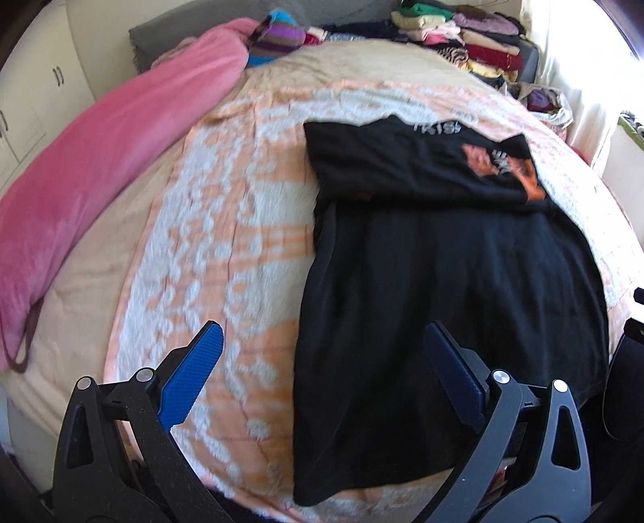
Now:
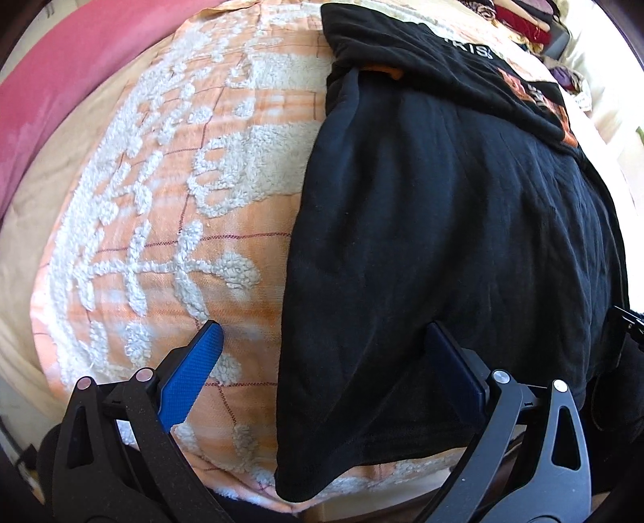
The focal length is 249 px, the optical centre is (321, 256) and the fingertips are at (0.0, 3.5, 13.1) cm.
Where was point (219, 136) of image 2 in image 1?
[240, 272]
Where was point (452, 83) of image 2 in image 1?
[412, 195]
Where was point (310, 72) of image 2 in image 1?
[301, 202]
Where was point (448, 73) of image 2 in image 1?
[409, 185]
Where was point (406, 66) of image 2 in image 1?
[372, 191]
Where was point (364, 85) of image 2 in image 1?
[341, 216]
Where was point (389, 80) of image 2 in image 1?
[361, 202]
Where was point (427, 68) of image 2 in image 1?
[389, 189]
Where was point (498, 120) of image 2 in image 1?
[457, 211]
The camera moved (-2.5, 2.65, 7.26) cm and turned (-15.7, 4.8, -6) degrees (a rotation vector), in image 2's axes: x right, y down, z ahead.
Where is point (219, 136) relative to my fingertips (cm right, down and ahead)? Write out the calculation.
Match in image 1: (240, 272)
Lens distortion: too large to triangulate
Depth by eye: about 14.5 cm
Right of the camera: about -6.9 cm
Down from the camera: about -8.2 cm
From the fingertips = (right, down, depth) - fingertips = (-6.9, -8.2, 14.5) - (0.0, 3.5, 13.1) = (-6.9, -11.7, 1.4) cm
Between the fingers? no
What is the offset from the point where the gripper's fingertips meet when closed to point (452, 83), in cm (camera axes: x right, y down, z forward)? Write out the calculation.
Match in image 1: (412, 195)
Lens distortion: too large to triangulate
Depth by eye: about 14.7 cm
Right of the camera: about 10.9 cm
Down from the camera: about -14.4 cm
From the fingertips = (right, down, depth) - fingertips = (10.9, -14.4, 14.7) - (0.0, 3.5, 13.1) = (10.9, -17.9, 1.6) cm
Between the fingers? no
